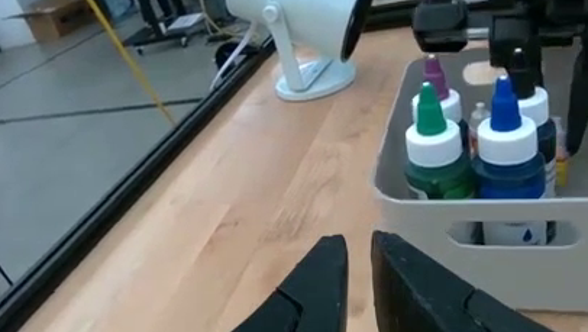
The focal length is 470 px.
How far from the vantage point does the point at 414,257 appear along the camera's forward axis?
0.088 meters

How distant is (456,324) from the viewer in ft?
0.204

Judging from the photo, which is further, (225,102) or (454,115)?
(225,102)

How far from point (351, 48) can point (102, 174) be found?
84.72 inches

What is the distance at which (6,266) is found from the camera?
194.9 cm

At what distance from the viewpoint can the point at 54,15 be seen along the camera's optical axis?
16.948 ft

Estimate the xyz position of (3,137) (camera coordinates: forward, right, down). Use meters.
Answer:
(3.375, -2.057, -0.206)

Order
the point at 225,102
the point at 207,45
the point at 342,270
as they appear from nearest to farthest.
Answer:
the point at 342,270, the point at 225,102, the point at 207,45

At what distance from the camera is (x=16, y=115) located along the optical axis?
146.66 inches

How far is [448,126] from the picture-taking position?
243 millimetres

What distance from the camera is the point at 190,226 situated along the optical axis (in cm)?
41.2

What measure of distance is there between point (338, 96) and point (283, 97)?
0.238ft

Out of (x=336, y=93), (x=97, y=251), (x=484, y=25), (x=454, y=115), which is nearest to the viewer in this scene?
(x=454, y=115)

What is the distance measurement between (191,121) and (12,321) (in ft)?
0.965

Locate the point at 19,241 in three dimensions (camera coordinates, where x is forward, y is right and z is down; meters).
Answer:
(2.102, -1.210, 0.332)

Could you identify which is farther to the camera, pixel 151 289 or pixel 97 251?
pixel 97 251

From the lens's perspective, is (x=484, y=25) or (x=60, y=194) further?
(x=60, y=194)

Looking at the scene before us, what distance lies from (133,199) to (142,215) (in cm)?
3.2

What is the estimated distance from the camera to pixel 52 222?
2173mm

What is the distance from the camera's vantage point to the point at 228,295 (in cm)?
33.1

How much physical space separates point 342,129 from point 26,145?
3.181 metres

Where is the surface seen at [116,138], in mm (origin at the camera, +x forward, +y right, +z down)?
(2801, -1044, -163)

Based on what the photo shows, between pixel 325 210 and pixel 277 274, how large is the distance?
7.3cm
